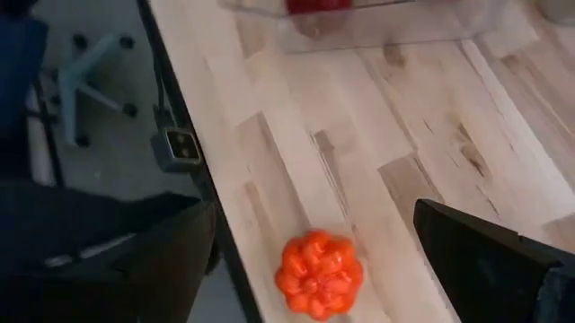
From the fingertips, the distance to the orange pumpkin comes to 0.16 m.
